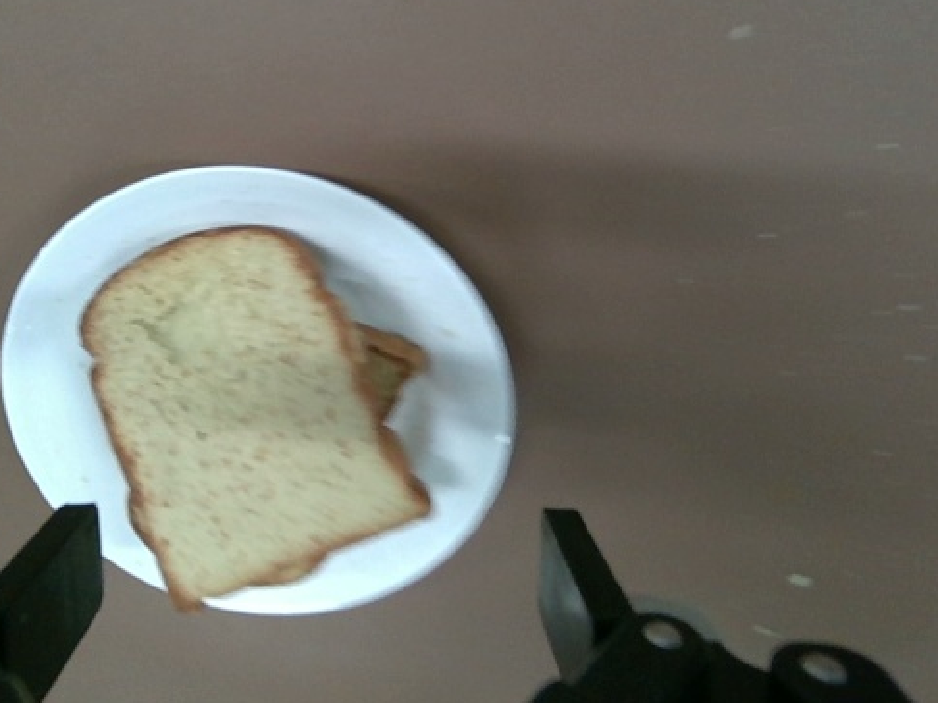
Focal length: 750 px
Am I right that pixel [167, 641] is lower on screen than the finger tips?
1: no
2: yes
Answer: 2: yes
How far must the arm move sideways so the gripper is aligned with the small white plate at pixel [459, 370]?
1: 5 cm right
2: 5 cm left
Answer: 1: 5 cm right
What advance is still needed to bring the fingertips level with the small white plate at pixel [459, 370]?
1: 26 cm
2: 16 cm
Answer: 2: 16 cm
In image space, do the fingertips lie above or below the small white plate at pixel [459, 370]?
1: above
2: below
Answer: 2: below
